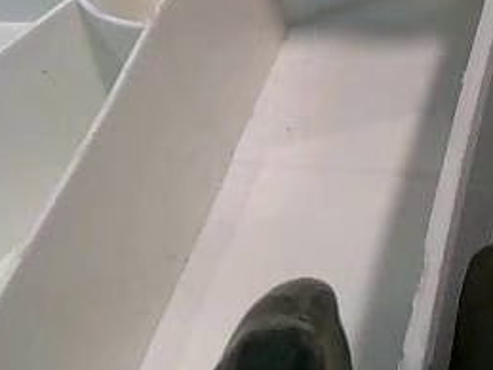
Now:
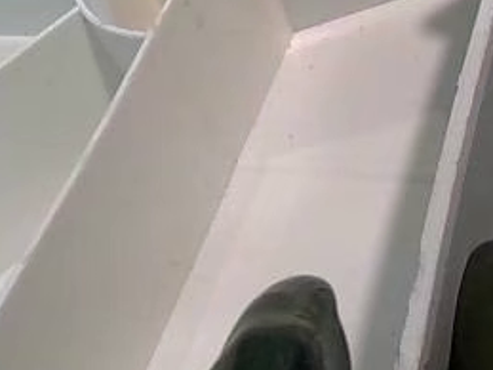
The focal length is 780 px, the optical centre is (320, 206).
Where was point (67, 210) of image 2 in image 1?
[64, 203]
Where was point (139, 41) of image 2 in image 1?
[137, 31]
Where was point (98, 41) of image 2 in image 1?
[94, 29]
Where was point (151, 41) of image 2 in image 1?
[149, 32]
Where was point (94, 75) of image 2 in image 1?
[90, 64]
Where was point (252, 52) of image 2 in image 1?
[247, 46]
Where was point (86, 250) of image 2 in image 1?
[83, 244]
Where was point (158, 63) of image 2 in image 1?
[155, 56]
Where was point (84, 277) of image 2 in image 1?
[81, 271]
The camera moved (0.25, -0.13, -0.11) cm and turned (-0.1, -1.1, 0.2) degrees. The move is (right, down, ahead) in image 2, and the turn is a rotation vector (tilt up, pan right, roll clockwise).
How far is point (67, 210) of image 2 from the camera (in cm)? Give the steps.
In image 1: (64, 203)
Lens distortion: small
Corrected for the turn = (64, 203) rotated by (0.1, 1.1, -0.2) degrees = (80, 203)
Disparity in x = 80 - 67 = 13 px
Pixels from centre = 80 - 320 = -240 px
Depth = (focal length * move right - pixels from centre * move ahead) / disparity = (780 * 0.25 - (-240) * (-0.11)) / 13 = (195 - 26.4) / 13 = 168.6 / 13 = 13.0 cm
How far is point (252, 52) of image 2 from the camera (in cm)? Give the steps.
In image 1: (247, 46)
Lens distortion: small
Corrected for the turn = (247, 46) rotated by (0.1, 1.1, -0.2) degrees = (261, 45)
Disparity in x = 261 - 252 = 9 px, too small to triangulate
Estimated depth ~ 18.0 cm
